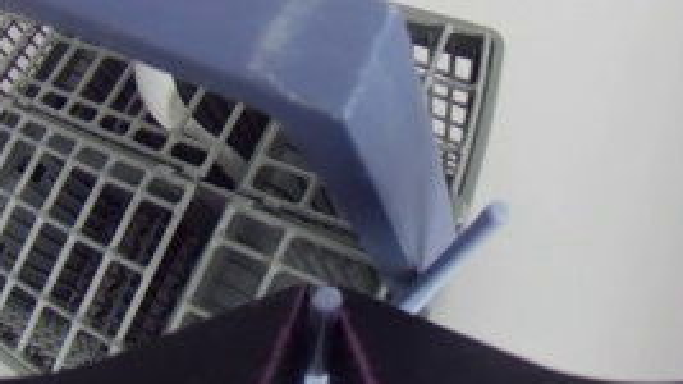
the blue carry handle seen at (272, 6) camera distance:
63 mm
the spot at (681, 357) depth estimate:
227 mm
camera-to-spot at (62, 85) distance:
180 mm
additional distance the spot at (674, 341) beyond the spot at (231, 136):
70 mm
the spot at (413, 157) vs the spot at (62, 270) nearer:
the spot at (413, 157)
